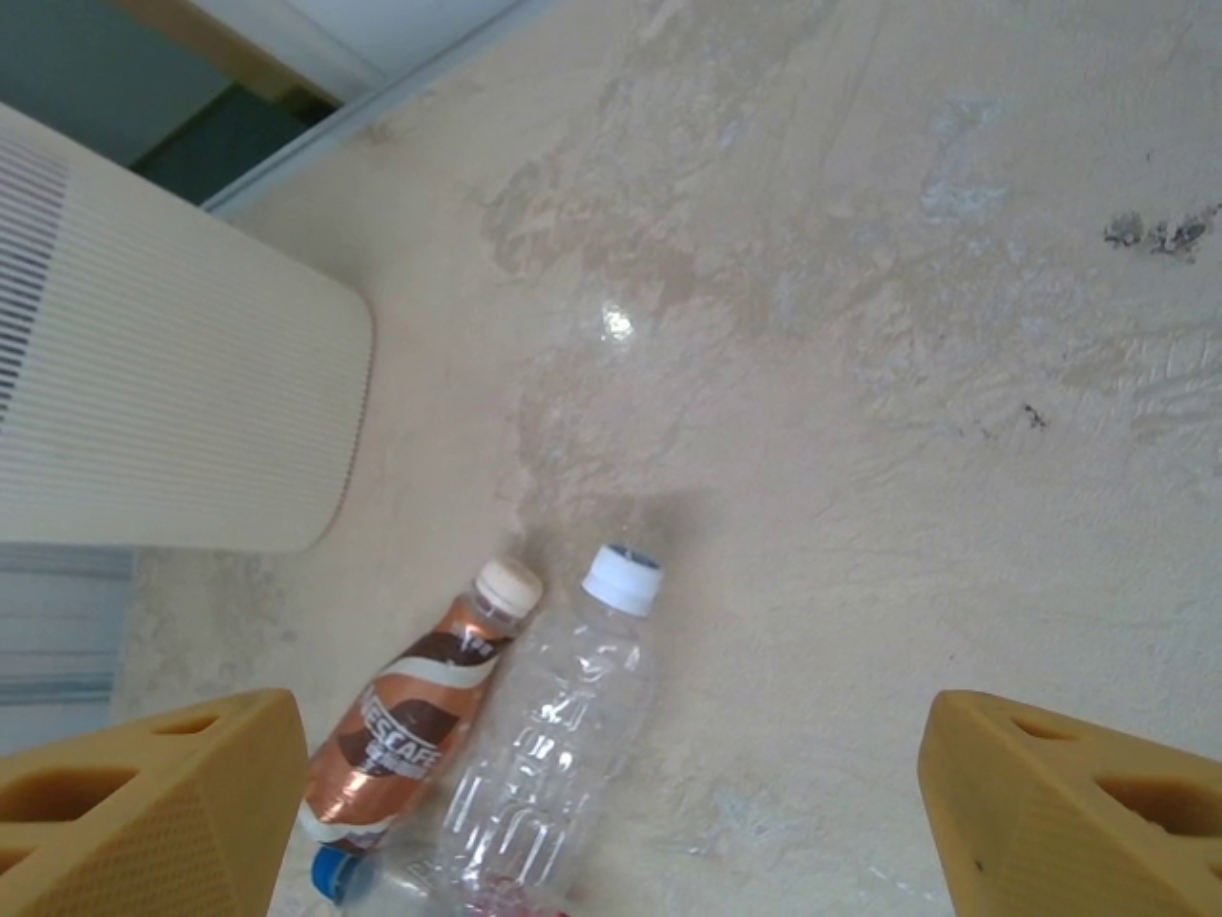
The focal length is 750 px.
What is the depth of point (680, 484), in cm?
35.6
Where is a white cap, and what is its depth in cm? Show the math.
Location: (625, 577)
Edges: (592, 563), (655, 594)
Size in pixels = sqrt((655 - 592)^2 + (594 - 563)^2) = 70 px
Real size ≈ 3.0 cm
Depth = focal length * real size / size in pixels = 750 * 3.0 / 70 = 32.1 cm
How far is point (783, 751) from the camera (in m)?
0.30
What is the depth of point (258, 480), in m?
0.47
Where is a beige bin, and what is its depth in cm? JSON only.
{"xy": [184, 367], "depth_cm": 41.8}
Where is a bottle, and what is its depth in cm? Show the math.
Location: (409, 717)
Edges: (319, 839), (526, 568)
Size in pixels = sqrt((526 - 319)^2 + (839 - 568)^2) = 341 px
Real size ≈ 16.7 cm
Depth = focal length * real size / size in pixels = 750 * 16.7 / 341 = 36.7 cm
